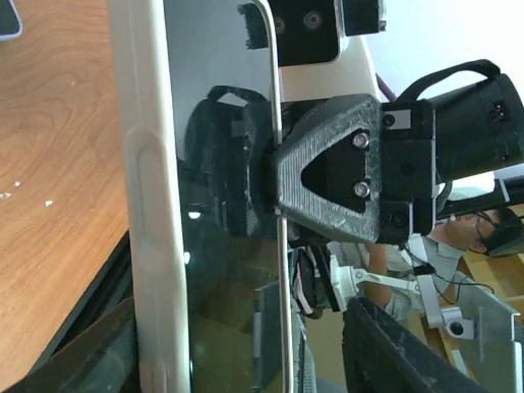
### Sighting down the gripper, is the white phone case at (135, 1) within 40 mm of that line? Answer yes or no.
no

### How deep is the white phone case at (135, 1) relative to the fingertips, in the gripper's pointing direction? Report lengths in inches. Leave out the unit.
0.5

